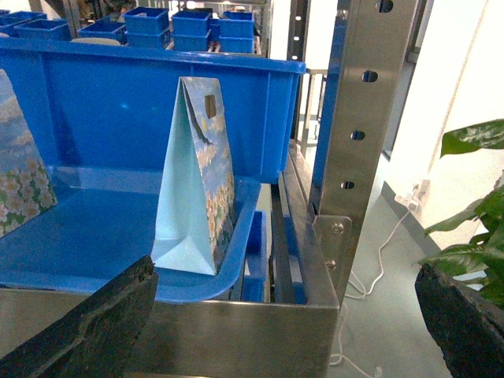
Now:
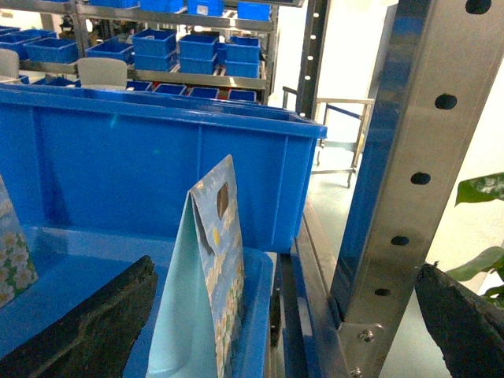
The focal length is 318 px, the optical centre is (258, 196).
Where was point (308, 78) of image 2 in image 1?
[296, 38]
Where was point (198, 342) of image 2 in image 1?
[194, 214]
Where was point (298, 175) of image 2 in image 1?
[282, 108]
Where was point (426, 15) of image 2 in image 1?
out of view
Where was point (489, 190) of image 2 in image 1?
[470, 140]
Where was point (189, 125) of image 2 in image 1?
[182, 65]
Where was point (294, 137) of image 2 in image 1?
[275, 73]
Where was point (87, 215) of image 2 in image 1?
[95, 155]
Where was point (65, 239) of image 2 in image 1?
[78, 175]
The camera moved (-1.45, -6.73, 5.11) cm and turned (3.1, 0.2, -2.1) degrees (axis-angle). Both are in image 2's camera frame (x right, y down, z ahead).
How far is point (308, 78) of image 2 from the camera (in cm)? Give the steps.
In image 1: (296, 38)
Lens distortion: small
Corrected for the turn = (296, 38) rotated by (-3.1, -0.2, 2.1) degrees = (299, 60)
Parallax in y = 60 − 78 = -18 px
Pixels from centre = 60 − 196 = -136 px
Depth = (focal length × move down − pixels from centre × move ahead) ÷ parallax = (318 × (-6.73) − (-136) × 5.11) ÷ (-18) = (-2140.14 − (-694.96)) ÷ (-18) = -1445.18 ÷ (-18) = 80.3 cm
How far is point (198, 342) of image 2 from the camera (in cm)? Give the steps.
In image 1: (194, 214)
Lens distortion: small
Corrected for the turn = (194, 214) rotated by (-3.1, -0.2, 2.1) degrees = (192, 229)
Parallax in y = 229 − 342 = -113 px
Pixels from centre = 229 − 196 = 33 px
Depth = (focal length × move down − pixels from centre × move ahead) ÷ parallax = (318 × (-6.73) − 33 × 5.11) ÷ (-113) = (-2140.14 − 168.63) ÷ (-113) = -2308.77 ÷ (-113) = 20.4 cm
